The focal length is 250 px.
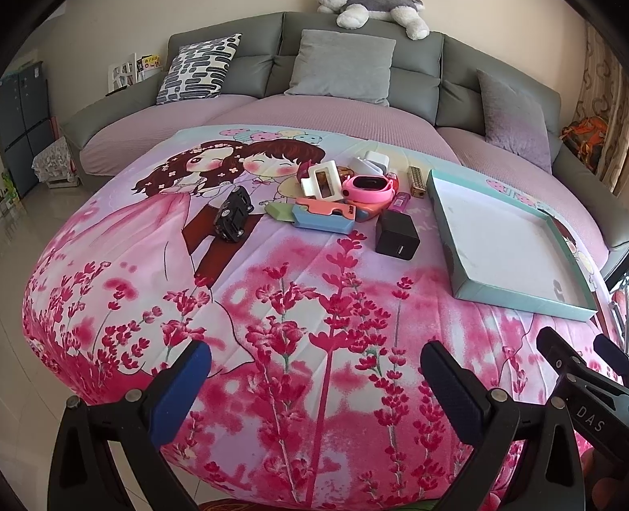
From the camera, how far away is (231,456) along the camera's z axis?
0.113 meters

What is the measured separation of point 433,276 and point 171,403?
247 millimetres

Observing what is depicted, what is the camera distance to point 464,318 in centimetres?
19.8

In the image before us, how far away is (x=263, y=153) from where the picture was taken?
15.50 inches

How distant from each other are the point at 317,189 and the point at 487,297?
23.1cm

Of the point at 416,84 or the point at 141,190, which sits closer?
the point at 141,190

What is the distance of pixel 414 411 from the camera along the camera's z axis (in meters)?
0.138

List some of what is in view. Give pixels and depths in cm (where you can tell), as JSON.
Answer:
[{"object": "pink watch", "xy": [369, 188], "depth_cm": 30.7}, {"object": "black cube charger", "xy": [397, 235], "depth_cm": 24.0}, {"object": "black toy car", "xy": [233, 212], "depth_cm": 25.3}, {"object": "teal-rimmed shallow tray", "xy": [519, 296], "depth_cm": 19.4}, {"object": "white charger", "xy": [374, 160]}]

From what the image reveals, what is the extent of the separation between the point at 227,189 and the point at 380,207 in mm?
207

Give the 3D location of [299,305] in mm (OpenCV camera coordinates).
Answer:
(-12, 41, 202)

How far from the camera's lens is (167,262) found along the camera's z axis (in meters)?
0.224

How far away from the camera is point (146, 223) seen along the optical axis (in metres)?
0.261

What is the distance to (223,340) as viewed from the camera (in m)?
0.173

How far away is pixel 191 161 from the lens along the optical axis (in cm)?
37.4

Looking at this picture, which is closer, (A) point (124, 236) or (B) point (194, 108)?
(A) point (124, 236)

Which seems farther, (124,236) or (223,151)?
(223,151)

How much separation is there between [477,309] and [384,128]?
56.3 centimetres

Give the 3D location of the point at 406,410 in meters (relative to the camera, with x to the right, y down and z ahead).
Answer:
(0.064, 0.107, 0.139)
